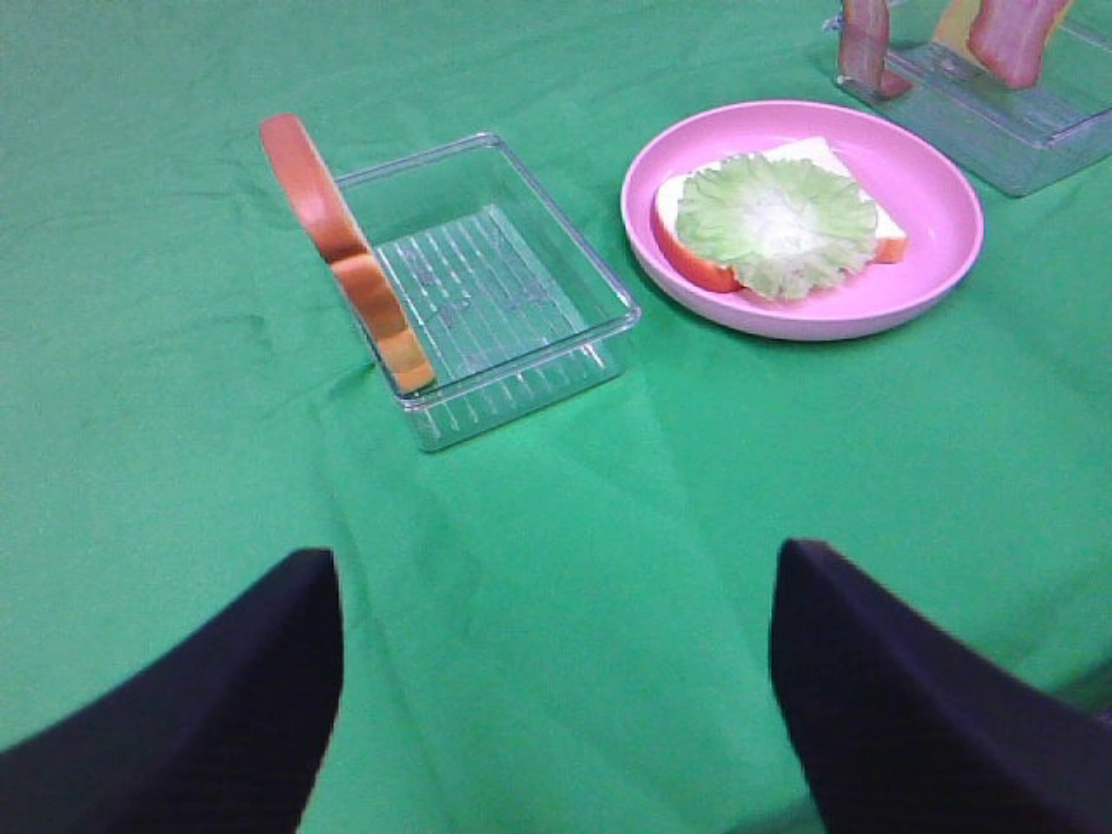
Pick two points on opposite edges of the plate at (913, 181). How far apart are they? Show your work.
Actual size ≈ 20.7 cm
Edges: (624, 219), (982, 219)
Apparent size = 982 - 624 = 358 px
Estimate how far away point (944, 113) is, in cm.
58.4
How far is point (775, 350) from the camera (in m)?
0.48
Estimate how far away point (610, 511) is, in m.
0.42
